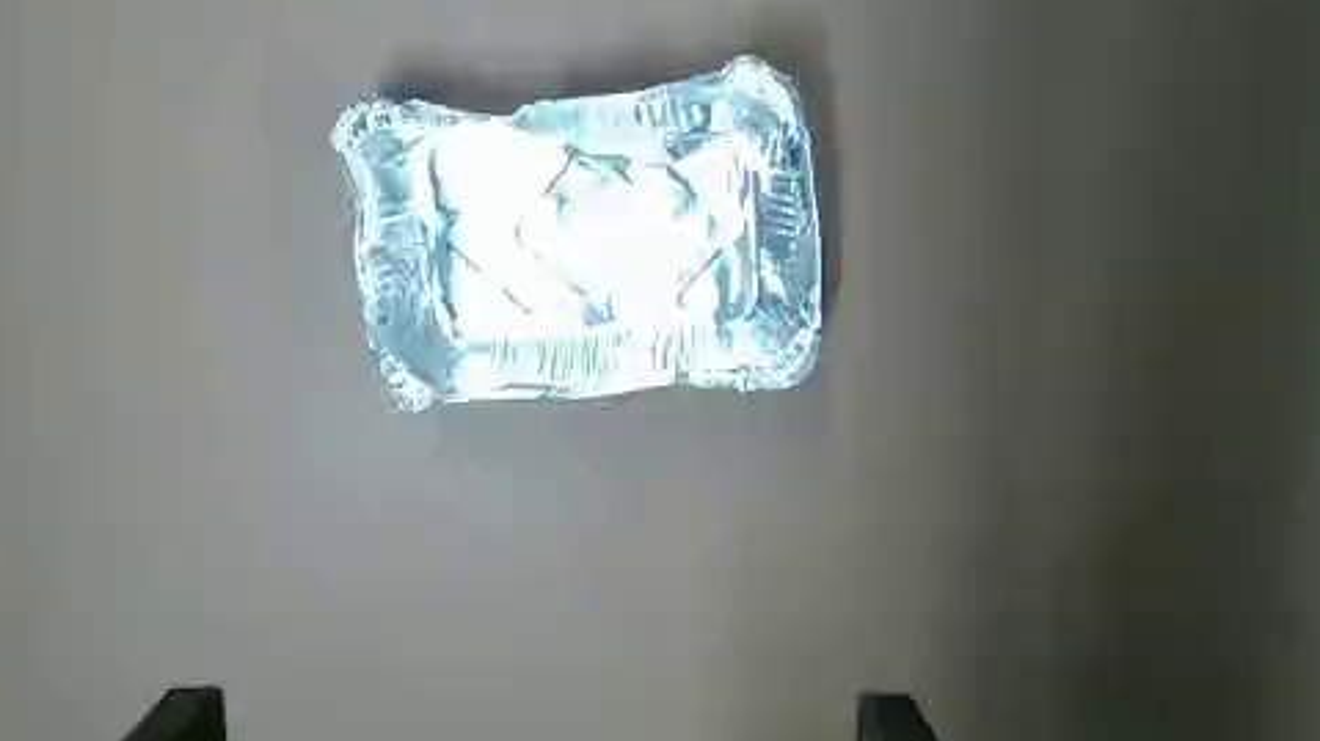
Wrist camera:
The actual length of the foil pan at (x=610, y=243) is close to 230 millimeters.
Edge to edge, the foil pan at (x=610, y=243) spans 147 millimeters.
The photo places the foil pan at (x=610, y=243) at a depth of 546 millimeters.
